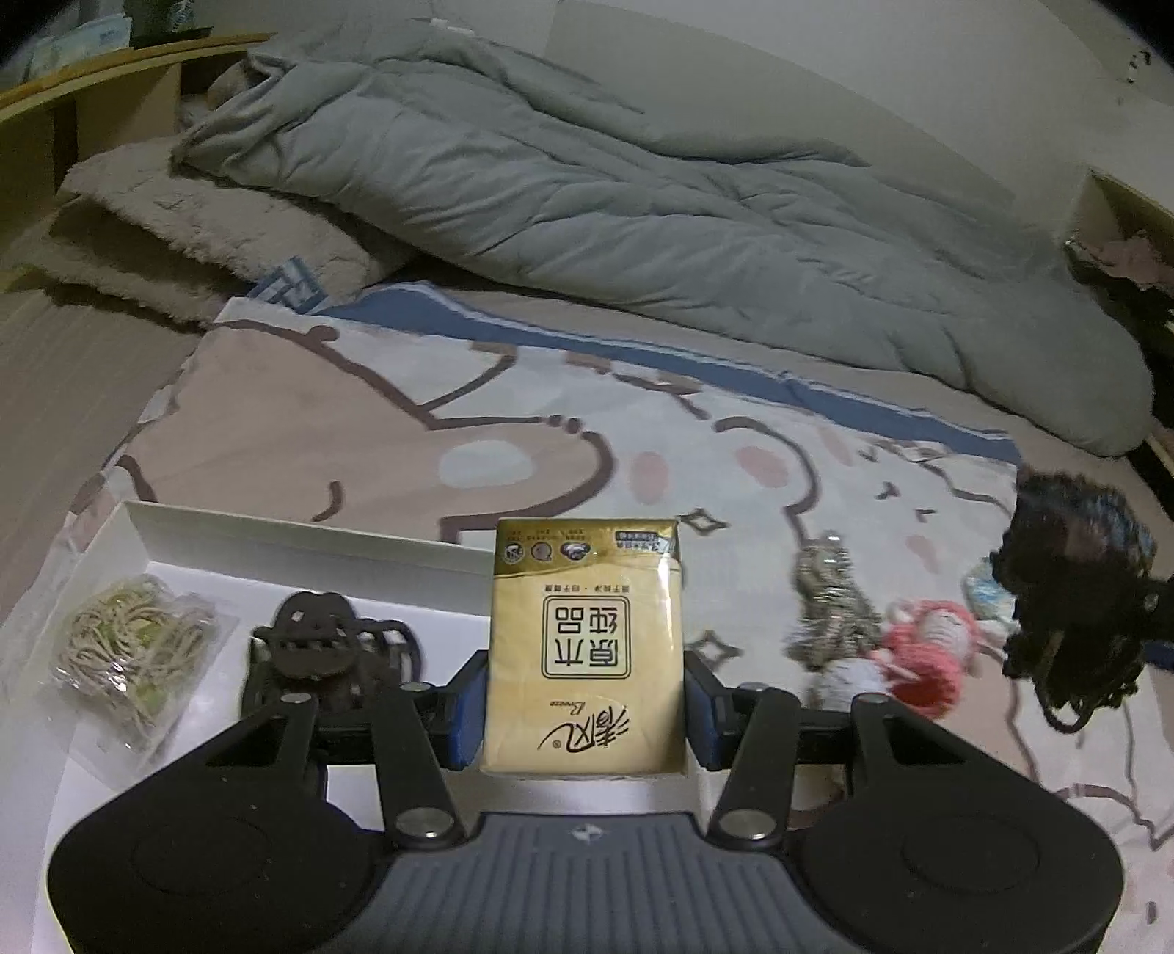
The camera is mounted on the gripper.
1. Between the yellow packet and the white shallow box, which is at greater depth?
The white shallow box.
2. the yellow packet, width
Approximately 50 mm.
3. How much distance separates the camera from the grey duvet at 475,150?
Approximately 481 mm.
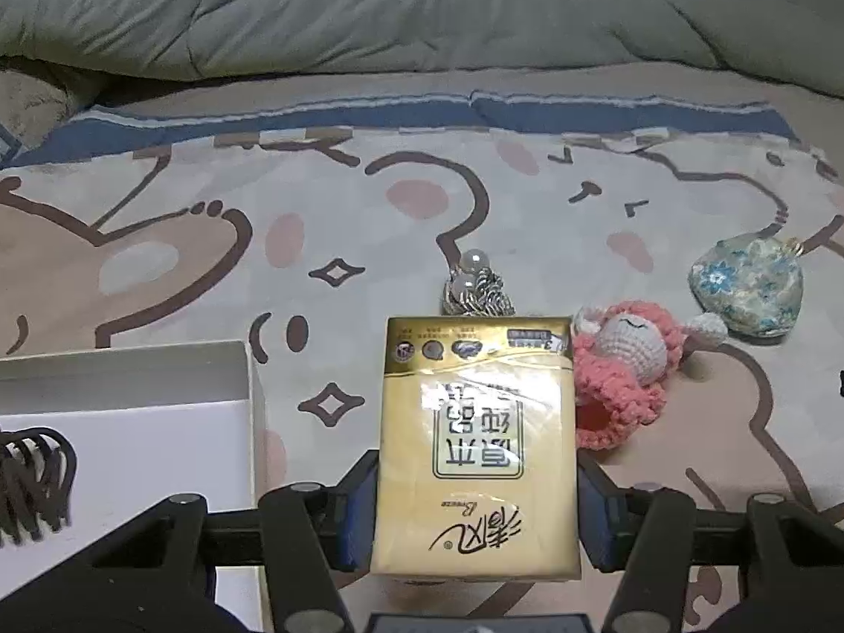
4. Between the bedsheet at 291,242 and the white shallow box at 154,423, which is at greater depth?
The bedsheet.
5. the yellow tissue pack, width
Approximately 50 mm.
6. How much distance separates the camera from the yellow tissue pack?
Approximately 134 mm.
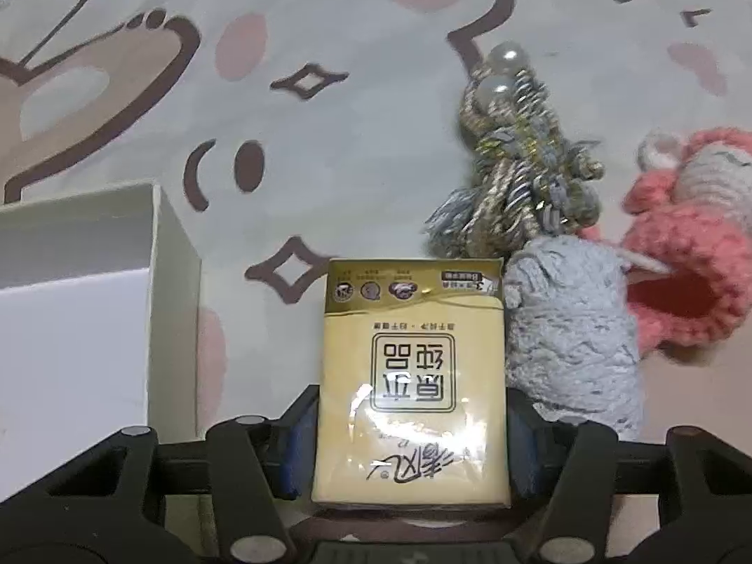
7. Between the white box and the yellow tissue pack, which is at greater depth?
The white box.
